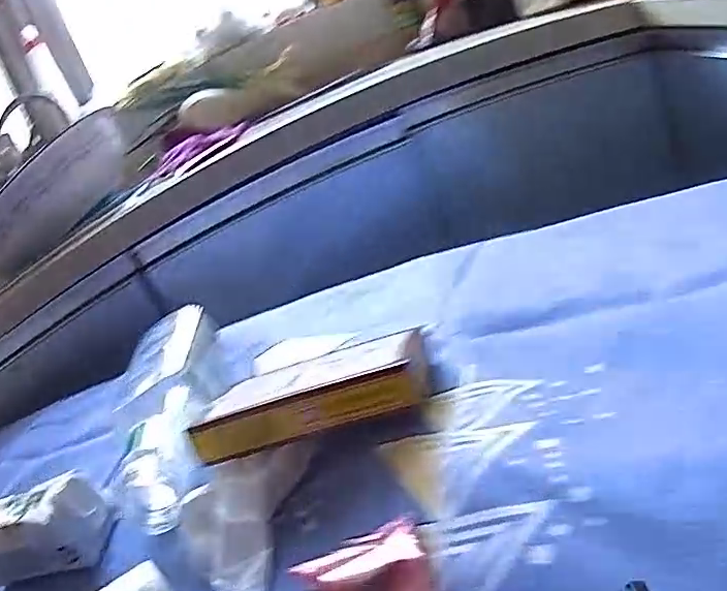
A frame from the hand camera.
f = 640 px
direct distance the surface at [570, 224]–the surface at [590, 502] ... 10 inches
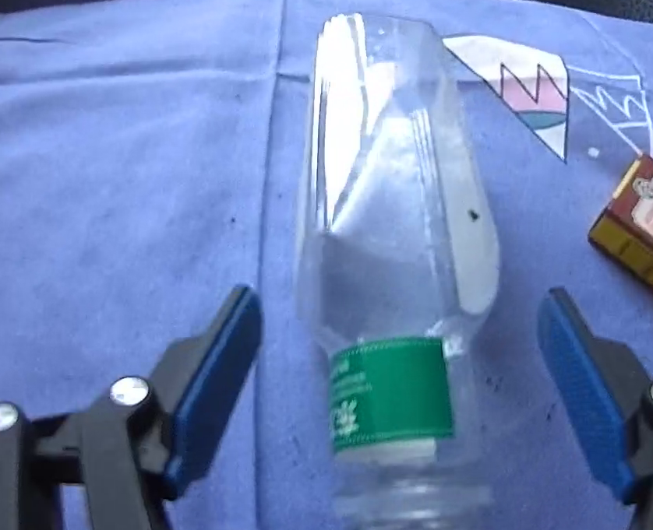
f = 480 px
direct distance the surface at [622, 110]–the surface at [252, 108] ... 9 inches
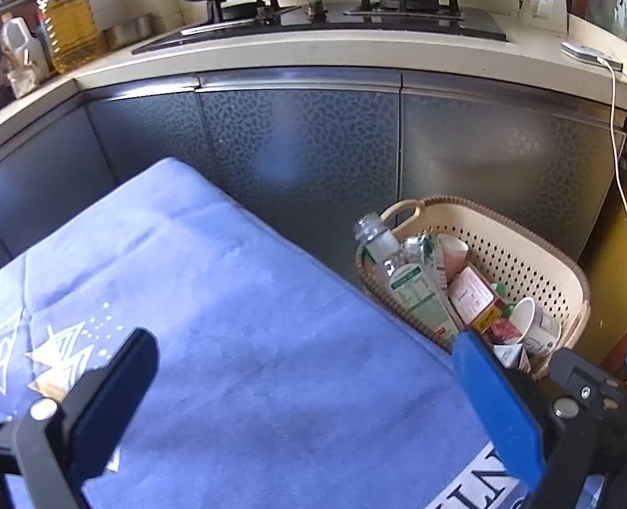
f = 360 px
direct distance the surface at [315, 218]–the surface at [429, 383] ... 21 inches
